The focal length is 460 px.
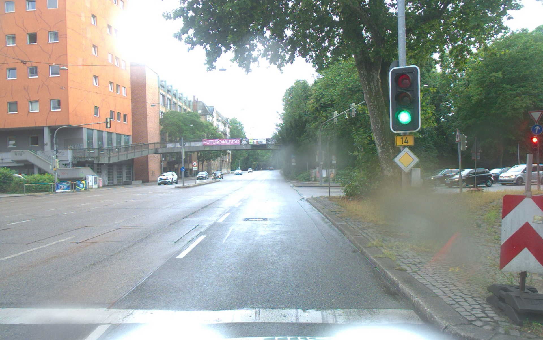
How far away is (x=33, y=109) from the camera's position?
56.2 meters

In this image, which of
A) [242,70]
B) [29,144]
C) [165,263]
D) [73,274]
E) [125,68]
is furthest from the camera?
[125,68]

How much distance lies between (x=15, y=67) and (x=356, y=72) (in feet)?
158

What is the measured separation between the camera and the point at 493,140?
184 ft

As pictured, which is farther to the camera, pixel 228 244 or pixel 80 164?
pixel 80 164

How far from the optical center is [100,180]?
5572 centimetres

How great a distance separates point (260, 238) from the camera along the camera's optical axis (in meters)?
10.3

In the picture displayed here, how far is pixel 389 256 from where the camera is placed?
7.62 metres

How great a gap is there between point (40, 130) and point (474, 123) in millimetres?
56866

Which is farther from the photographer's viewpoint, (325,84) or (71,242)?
(325,84)

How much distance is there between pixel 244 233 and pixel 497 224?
6627 mm

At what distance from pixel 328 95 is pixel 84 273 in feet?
172

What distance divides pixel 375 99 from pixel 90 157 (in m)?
42.8

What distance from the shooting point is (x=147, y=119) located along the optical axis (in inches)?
3057

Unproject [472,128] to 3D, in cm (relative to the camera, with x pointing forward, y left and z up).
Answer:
(5996, -2575, 486)

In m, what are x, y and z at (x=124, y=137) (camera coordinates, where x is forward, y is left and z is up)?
(69.43, 23.12, 4.35)

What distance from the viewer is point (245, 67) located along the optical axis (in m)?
25.5

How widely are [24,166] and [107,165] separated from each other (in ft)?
35.9

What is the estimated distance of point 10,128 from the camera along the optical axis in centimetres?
5620

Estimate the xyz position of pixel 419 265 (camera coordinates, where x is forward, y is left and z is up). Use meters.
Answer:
(6.92, -2.18, -1.41)

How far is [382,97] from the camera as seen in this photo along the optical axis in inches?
891

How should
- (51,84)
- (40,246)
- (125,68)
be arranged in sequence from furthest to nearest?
(125,68), (51,84), (40,246)

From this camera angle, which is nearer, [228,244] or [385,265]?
[385,265]
